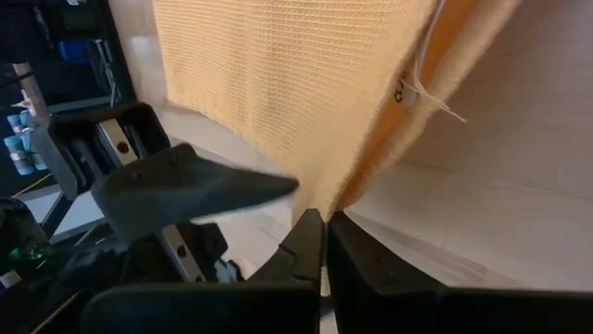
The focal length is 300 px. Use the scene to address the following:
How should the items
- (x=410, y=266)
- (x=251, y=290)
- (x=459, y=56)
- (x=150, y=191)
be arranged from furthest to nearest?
(x=150, y=191)
(x=459, y=56)
(x=410, y=266)
(x=251, y=290)

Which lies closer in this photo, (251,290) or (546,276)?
(251,290)

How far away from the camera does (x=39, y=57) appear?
17.55 inches

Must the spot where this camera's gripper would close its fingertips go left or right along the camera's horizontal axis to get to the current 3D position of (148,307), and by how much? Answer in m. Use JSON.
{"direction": "left", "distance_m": 0.028}

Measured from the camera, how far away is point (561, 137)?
0.349ft

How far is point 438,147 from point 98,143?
0.171m

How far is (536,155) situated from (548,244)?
0.038 meters

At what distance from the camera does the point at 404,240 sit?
0.178 metres

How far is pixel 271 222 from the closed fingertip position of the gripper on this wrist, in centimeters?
20.0

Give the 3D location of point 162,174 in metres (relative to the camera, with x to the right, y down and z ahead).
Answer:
(-0.065, 0.003, 0.144)

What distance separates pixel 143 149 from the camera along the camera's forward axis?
6.93 inches

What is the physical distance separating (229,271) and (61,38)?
43.4 centimetres

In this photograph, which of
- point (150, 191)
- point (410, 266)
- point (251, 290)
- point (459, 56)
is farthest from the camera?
point (150, 191)

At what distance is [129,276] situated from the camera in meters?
0.152

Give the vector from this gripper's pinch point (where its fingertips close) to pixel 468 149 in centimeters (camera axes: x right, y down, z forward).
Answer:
(6.5, -2.7, 2.3)

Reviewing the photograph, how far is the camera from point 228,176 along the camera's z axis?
139 millimetres

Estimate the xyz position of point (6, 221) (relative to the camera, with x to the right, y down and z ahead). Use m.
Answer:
(-0.201, 0.036, 0.206)

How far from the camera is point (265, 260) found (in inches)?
13.65

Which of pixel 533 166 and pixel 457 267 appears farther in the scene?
pixel 457 267

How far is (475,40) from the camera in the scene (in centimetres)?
10.6

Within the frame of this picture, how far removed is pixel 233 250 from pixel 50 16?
44.5 centimetres

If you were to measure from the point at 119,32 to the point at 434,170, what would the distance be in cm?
50.5

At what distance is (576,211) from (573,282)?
31 millimetres

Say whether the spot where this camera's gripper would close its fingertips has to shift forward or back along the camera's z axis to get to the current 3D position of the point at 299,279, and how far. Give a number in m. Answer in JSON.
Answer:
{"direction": "back", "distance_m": 0.050}

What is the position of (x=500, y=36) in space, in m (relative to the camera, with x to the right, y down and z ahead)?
(0.075, -0.049, 0.111)

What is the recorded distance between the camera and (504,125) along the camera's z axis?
0.119m

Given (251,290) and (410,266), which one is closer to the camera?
(251,290)
